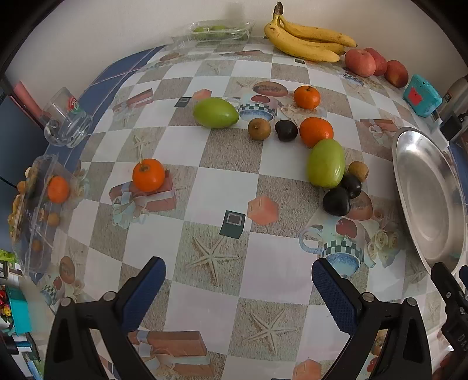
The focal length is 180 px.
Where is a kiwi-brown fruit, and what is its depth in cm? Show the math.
Pixel: (259, 129)
Opposite edges: (247, 129), (271, 129)
Span in the image = 271 − 247 = 24 px
Actual span ≈ 2.6 cm
Distance = focal length × actual span ÷ span in the image = 180 × 2.6 ÷ 24 = 19.5 cm
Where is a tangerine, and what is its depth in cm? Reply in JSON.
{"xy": [306, 97], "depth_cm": 19.0}
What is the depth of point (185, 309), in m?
0.146
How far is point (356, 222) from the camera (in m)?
0.160
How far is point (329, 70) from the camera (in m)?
0.245
